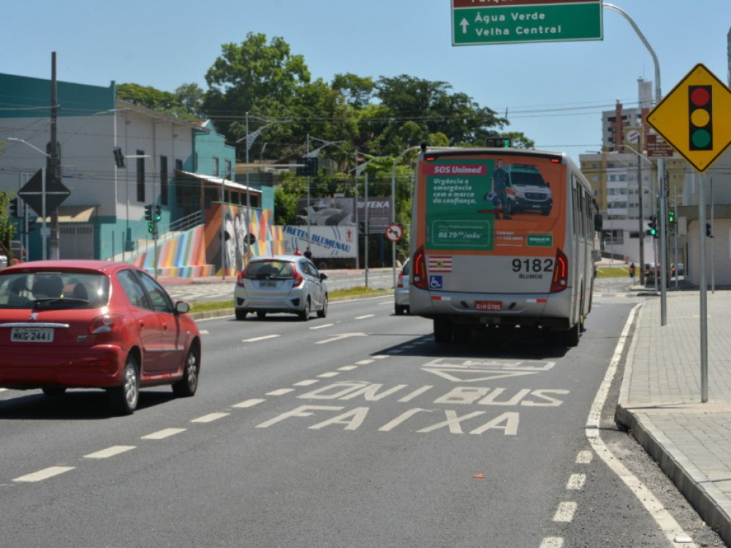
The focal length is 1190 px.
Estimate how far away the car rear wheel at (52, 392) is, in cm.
1334.0
